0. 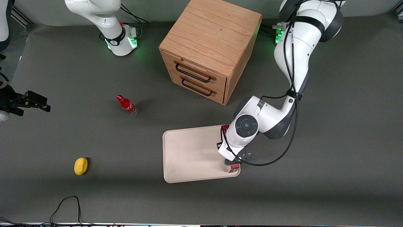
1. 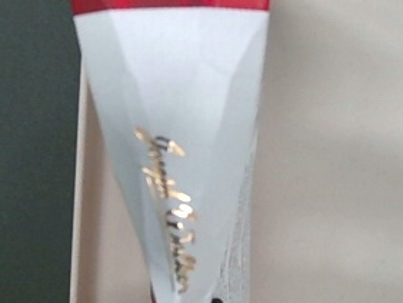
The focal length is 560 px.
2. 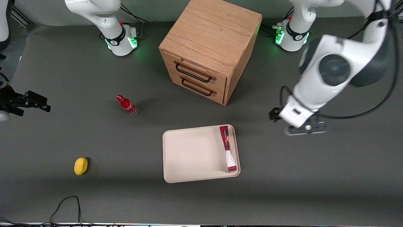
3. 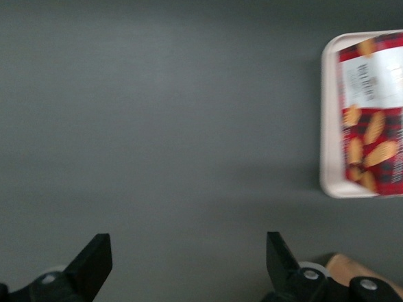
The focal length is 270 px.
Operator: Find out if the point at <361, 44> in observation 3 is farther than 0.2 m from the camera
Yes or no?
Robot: yes
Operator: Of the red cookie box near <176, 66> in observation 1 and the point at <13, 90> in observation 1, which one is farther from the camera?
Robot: point at <13, 90> in observation 1
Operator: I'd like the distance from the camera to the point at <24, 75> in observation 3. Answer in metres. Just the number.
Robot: 0.462
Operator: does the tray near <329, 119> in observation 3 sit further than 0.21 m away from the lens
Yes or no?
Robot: yes
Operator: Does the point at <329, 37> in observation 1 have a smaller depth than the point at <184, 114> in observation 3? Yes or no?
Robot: yes
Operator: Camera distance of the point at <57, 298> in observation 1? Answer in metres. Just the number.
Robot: 0.246
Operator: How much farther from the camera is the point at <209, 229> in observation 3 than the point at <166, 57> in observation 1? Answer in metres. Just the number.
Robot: 0.371
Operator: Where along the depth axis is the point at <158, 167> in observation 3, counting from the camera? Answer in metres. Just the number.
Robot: 0.473
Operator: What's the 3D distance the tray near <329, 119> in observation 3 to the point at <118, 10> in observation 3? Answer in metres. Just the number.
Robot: 0.388
